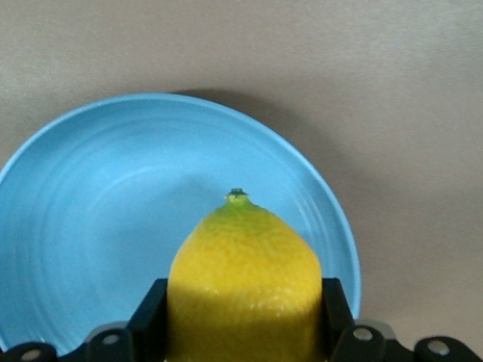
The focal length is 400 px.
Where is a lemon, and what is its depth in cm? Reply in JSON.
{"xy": [245, 281], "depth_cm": 12.7}
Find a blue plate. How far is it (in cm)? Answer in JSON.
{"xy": [92, 208], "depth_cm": 22.5}
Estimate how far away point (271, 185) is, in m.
0.21
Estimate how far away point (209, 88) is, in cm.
21.5
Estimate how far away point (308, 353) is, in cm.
12.6
